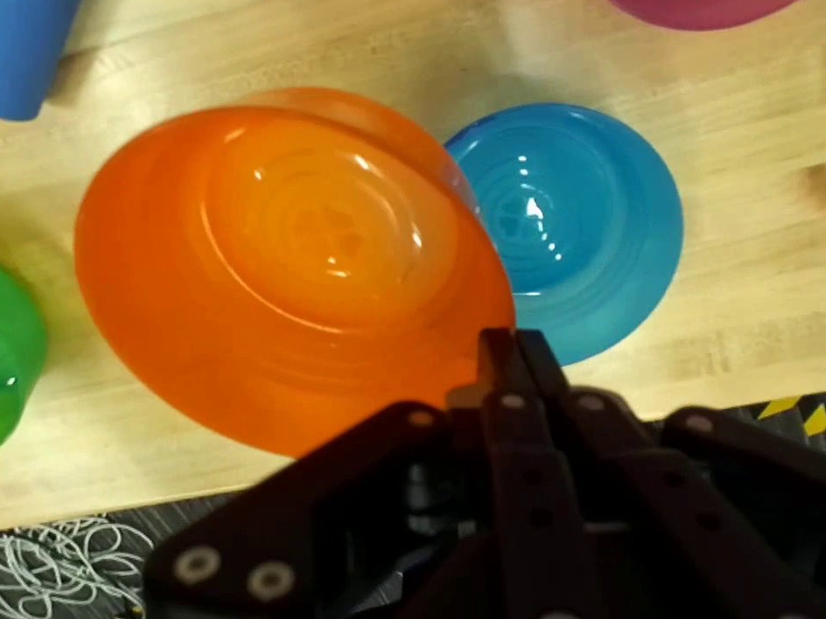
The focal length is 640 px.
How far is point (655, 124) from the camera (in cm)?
29.7
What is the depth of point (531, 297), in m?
0.313
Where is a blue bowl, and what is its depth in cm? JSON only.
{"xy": [594, 243], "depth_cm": 31.6}
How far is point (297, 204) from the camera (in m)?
0.209
